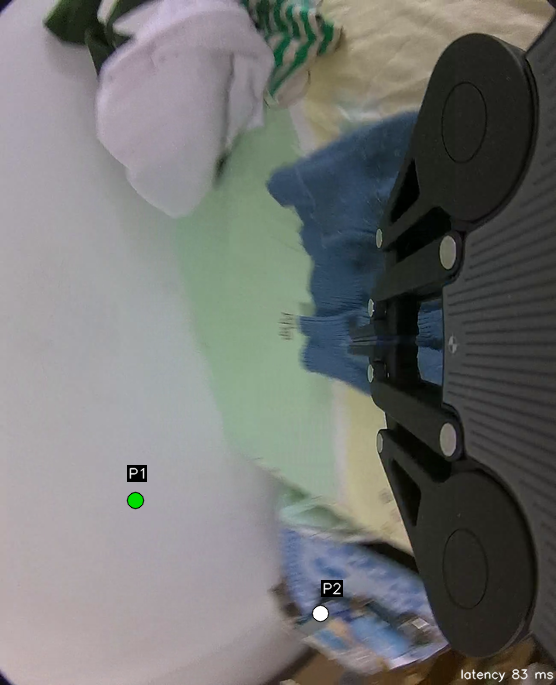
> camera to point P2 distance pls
~48.7cm
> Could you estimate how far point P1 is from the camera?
~41.0cm
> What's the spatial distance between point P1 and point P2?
~45.6cm
